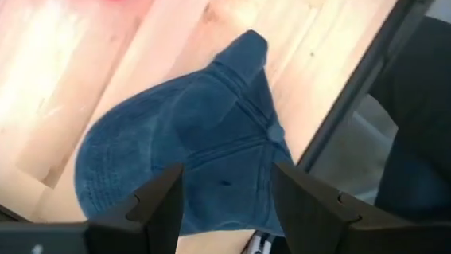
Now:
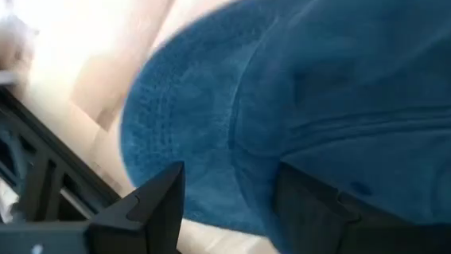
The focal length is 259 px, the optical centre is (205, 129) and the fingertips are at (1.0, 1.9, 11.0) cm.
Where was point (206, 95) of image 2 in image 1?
[134, 144]
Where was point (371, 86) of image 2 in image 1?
[213, 131]
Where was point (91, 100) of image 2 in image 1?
[37, 165]
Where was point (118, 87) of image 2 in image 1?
[63, 151]
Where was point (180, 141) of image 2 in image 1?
[121, 175]
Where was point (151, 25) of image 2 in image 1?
[88, 108]
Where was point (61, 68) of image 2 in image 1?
[8, 143]
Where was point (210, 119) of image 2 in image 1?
[138, 157]
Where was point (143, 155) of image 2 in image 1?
[95, 191]
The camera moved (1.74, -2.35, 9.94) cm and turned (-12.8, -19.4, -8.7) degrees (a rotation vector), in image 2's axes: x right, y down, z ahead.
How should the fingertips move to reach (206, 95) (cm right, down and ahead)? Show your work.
In image 1: (134, 144)
Lens distortion: small
Without the rotation = (134, 144) rotated by (12.8, 19.4, 8.7) degrees = (226, 82)
Disparity in x = 226 - 206 = 20 px
Pixels from centre = 226 - 205 = 21 px
Depth = (focal length * move right - pixels from centre * move ahead) / disparity = (259 * 1.74 - 21 * 9.94) / 20 = (450.66 - 208.74) / 20 = 241.92 / 20 = 12.1 cm
Right of the camera = (x - centre x) * depth / focal length = (206 - 205) * 12.1 / 259 = 0.0 cm
Down from the camera = (y - centre y) * depth / focal length = (95 - 129) * 12.1 / 259 = -1.6 cm
From the fingertips = (right, down, depth) - fingertips = (0.0, -1.6, 12.1) - (1.0, 1.9, 11.0) = (-1.0, -3.5, 1.1) cm
Between the fingers? no
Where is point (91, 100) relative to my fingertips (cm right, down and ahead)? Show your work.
In image 1: (37, 165)
Lens distortion: small
Without the rotation = (37, 165) rotated by (12.8, 19.4, 8.7) degrees = (143, 89)
Disparity in x = 143 - 91 = 52 px
Pixels from centre = 143 - 205 = -62 px
Depth = (focal length * move right - pixels from centre * move ahead) / disparity = (259 * 1.74 - (-62) * 9.94) / 52 = (450.66 - (-616.28)) / 52 = 1066.94 / 52 = 20.5 cm
Right of the camera = (x - centre x) * depth / focal length = (91 - 205) * 20.5 / 259 = -9.0 cm
Down from the camera = (y - centre y) * depth / focal length = (100 - 129) * 20.5 / 259 = -2.3 cm
From the fingertips = (right, down, depth) - fingertips = (-9.0, -2.3, 20.5) - (1.0, 1.9, 11.0) = (-10.0, -4.2, 9.5) cm
Between the fingers? no
